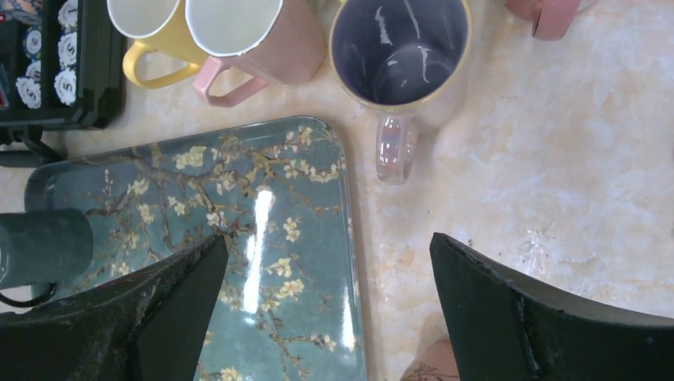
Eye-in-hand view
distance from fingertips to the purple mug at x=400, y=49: 22 centimeters
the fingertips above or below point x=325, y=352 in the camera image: above
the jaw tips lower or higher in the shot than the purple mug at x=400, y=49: lower
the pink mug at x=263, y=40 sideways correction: left 5 centimeters
